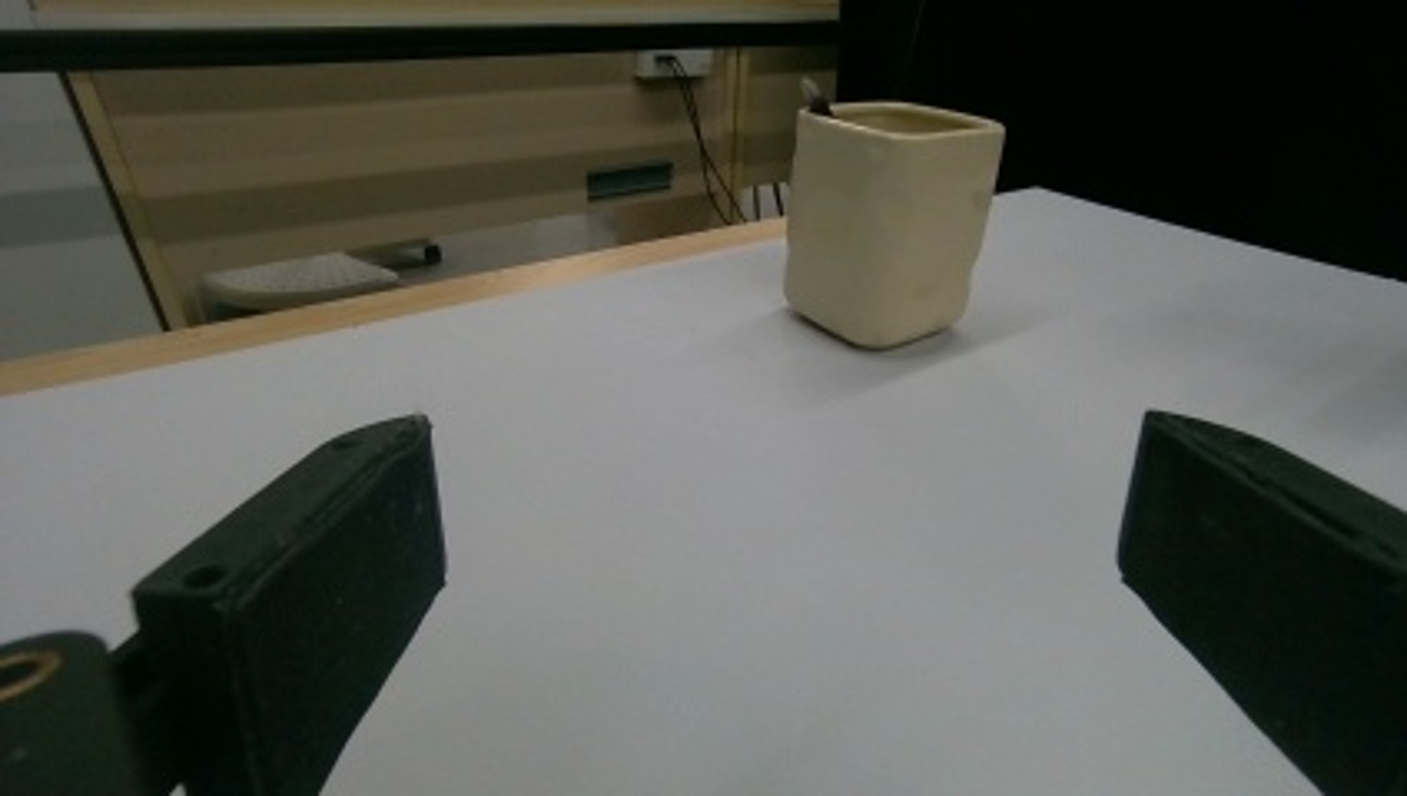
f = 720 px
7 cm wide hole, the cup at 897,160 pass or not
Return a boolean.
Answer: false
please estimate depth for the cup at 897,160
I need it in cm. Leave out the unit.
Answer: 31.3
